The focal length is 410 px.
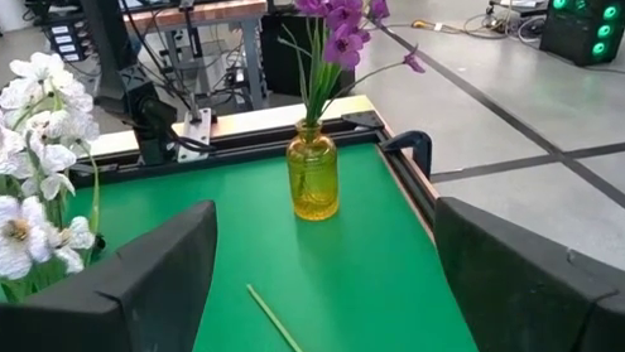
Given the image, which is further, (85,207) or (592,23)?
(592,23)

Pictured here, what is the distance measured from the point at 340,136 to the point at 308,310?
0.345 m

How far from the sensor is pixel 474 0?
4533mm

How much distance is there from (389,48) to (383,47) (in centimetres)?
6.9

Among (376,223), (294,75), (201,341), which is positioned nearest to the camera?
(201,341)

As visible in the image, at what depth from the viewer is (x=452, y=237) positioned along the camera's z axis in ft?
0.334

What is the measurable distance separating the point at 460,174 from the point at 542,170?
1.204 ft

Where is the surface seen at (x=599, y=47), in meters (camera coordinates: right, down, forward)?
(1.958, -0.885, 2.909)

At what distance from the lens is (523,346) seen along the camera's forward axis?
3.11 inches

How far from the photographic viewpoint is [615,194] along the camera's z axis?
5.902ft

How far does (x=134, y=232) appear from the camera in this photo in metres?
0.552

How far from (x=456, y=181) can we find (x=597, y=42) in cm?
183.0

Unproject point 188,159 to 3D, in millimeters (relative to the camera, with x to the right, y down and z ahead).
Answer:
(-207, -27, 672)

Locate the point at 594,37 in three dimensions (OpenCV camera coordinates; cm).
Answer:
(189.5, -94.0, 286.0)

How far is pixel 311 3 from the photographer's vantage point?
15.78 inches

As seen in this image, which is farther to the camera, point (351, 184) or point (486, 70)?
point (486, 70)

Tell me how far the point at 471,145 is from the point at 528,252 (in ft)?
7.500

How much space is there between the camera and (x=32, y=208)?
0.196 meters

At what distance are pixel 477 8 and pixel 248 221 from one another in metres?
4.519

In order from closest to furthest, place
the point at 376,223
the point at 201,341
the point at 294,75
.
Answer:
1. the point at 201,341
2. the point at 376,223
3. the point at 294,75

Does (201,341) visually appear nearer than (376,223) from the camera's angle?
Yes

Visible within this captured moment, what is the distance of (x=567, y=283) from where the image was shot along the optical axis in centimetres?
6.8

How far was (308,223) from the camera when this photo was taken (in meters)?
0.545
